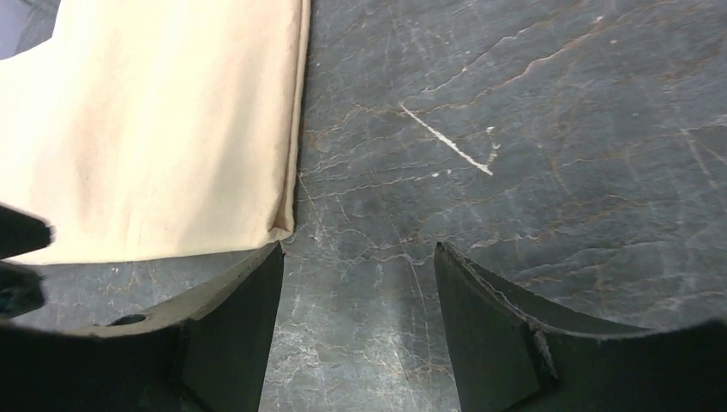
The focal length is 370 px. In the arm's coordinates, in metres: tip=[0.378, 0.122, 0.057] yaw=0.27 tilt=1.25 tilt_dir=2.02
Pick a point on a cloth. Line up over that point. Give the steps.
Cloth: at (150, 102)
Going straight down, the gripper lands at: (401, 265)
Error right in the picture: about -0.246 m
Error up in the picture: about 0.172 m
Picture right, in the arm's axes = (cos(yaw), sin(yaw)) = (cos(0.27), sin(0.27)) = (0.964, 0.267)
Picture up, in the arm's axes = (-sin(yaw), cos(yaw)) = (-0.267, 0.964)
Move = error right * picture right + error up * picture up = -0.246 * (0.964, 0.267) + 0.172 * (-0.267, 0.964) = (-0.283, 0.100) m
New position = tip + move = (0.378, 0.122) + (-0.283, 0.100) = (0.095, 0.222) m
Length of the move = sqrt((-0.283)^2 + 0.100^2) = 0.300 m
Lined up before moving (within 0.02 m)? 0.300 >= 0.02, so no
